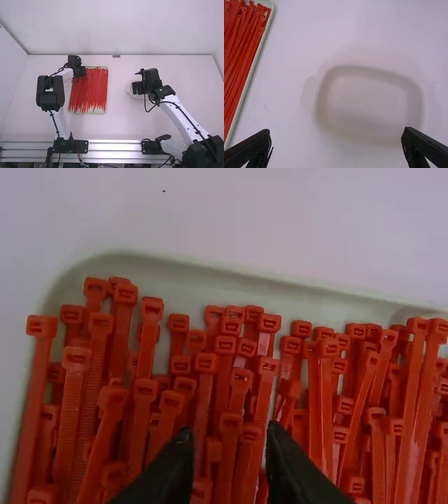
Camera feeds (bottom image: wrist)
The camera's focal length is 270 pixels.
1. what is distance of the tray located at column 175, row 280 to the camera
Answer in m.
0.128 m
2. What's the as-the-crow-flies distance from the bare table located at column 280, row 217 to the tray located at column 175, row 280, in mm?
68 mm
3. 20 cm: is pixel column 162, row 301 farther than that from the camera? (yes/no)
No
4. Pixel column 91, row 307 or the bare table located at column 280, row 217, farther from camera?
The bare table located at column 280, row 217
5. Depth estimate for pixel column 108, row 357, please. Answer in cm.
11.5 cm
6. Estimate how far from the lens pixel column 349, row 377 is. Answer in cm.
14.0 cm
